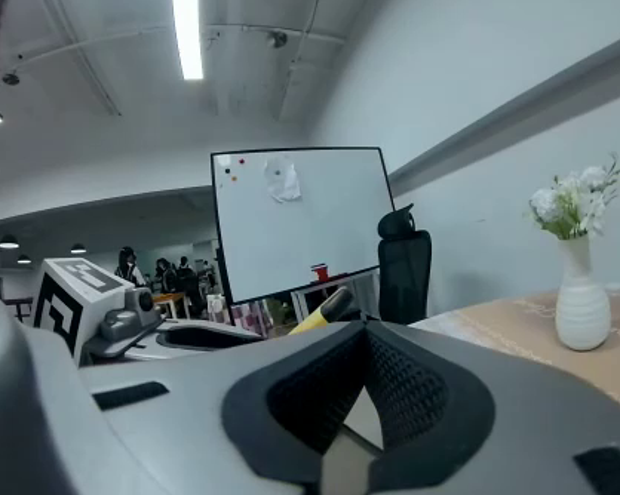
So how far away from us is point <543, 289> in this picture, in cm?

Roughly 72.2 centimetres

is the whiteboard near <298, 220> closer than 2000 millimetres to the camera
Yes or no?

Yes

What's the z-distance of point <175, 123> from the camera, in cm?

Roughly 291.2 centimetres

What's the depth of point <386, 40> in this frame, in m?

Roughly 1.182 metres

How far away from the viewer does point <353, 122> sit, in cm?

Roughly 187.8 centimetres

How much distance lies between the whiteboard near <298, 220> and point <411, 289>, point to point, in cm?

Roughly 77.8 centimetres

